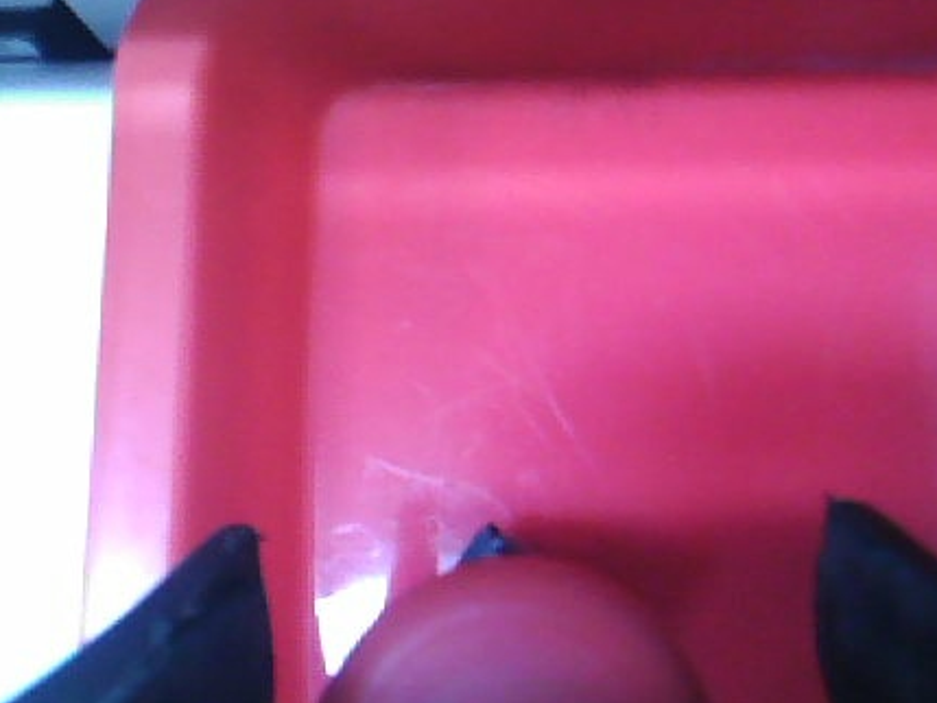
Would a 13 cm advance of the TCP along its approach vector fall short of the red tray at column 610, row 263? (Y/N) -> N.
